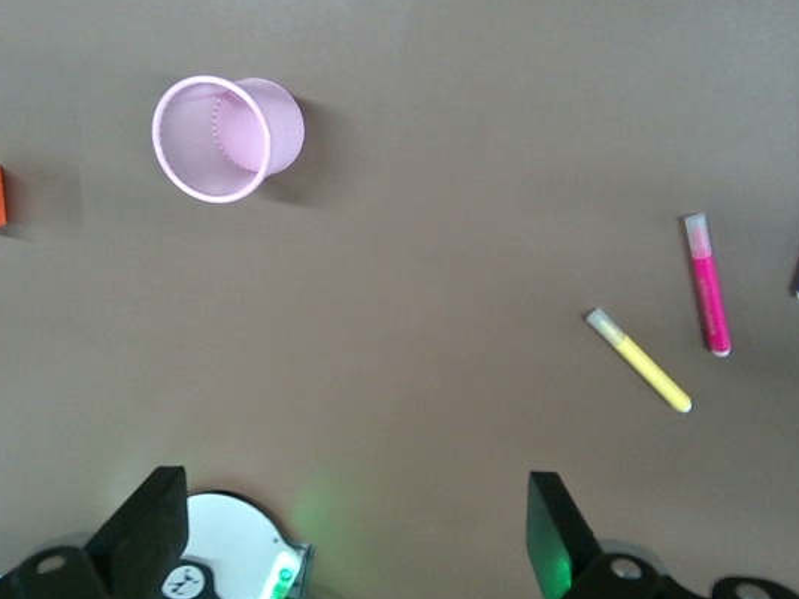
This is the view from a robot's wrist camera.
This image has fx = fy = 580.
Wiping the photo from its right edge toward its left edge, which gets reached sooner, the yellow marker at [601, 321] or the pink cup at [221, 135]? the yellow marker
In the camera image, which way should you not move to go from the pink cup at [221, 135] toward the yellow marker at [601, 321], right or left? left
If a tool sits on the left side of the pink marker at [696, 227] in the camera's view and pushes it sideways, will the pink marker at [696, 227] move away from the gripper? yes
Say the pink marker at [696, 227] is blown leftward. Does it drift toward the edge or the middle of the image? the middle
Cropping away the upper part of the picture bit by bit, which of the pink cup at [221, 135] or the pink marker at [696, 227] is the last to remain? the pink marker
